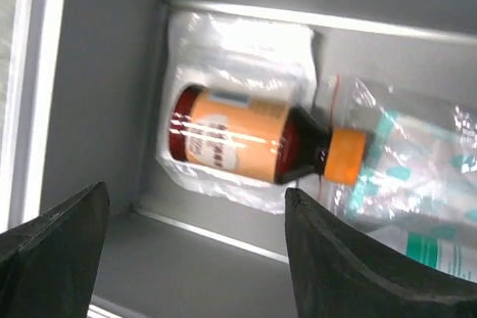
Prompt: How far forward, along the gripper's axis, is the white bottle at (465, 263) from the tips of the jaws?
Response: 0.9 cm

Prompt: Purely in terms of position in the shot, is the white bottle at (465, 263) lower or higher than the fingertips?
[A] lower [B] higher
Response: A

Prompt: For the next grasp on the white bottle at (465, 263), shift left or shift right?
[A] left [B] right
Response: B

